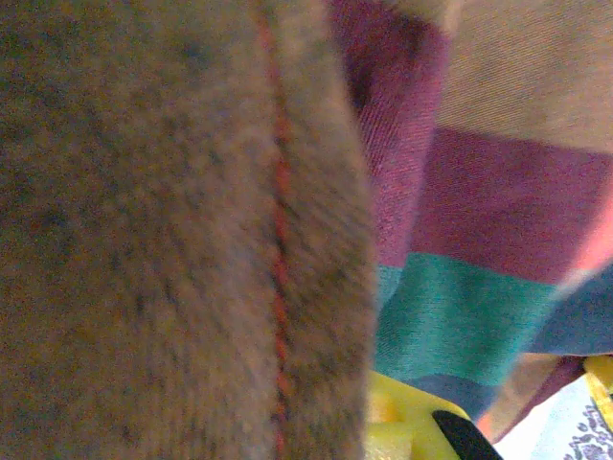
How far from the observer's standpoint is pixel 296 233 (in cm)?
7.0

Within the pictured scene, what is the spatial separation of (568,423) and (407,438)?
813mm

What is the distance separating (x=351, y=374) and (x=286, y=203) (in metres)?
0.032

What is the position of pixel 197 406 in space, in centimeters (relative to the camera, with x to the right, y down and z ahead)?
(-1.5, 2.6, 5.6)

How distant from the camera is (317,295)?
6.8 cm

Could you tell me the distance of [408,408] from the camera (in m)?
0.065

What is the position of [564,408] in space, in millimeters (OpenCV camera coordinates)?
(473, 314, 666)

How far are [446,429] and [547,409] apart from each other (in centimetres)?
73.6

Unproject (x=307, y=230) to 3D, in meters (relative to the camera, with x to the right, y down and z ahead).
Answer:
(0.001, -0.001, 0.070)

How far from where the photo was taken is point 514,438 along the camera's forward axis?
1.664 ft

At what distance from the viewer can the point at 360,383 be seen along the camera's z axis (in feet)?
0.214

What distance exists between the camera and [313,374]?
64 mm

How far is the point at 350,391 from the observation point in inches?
2.55

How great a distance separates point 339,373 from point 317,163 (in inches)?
1.51

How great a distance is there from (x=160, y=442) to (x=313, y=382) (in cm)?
2.5

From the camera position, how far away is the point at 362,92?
93 mm

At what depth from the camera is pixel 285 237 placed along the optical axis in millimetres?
69
